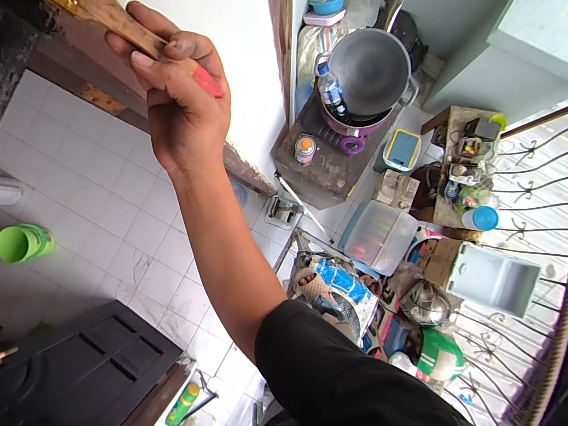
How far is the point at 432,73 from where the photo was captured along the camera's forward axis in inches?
83.64

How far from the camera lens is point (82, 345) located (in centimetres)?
169.0

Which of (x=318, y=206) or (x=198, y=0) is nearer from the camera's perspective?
(x=198, y=0)

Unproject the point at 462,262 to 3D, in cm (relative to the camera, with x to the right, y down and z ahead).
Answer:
(101.4, 28.2, 156.2)

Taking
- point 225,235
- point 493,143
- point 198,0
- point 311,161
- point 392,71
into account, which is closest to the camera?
point 225,235

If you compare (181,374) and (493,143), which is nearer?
(493,143)

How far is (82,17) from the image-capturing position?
0.175 metres

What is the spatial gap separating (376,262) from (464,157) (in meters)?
0.869

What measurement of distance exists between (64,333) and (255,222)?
5.219 feet

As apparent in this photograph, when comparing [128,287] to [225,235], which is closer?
[225,235]

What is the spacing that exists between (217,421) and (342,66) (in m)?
2.761

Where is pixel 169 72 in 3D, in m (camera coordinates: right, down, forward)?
(-0.081, -0.099, 0.194)

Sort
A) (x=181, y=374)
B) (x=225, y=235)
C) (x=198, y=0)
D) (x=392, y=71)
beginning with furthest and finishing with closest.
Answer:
(x=181, y=374) > (x=392, y=71) > (x=198, y=0) > (x=225, y=235)

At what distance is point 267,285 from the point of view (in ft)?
1.094

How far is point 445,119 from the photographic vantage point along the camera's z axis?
1.890m

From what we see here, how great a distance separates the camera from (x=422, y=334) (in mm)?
1790

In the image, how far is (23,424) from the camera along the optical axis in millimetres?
1203

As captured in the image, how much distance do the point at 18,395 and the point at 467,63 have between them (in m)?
2.884

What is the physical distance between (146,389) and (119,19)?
2146 millimetres

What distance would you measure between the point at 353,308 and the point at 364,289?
0.098 m

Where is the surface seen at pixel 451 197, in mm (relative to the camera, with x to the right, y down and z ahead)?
(1127, -104, 1854)

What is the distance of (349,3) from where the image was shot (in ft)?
6.228

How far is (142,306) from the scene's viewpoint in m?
2.210
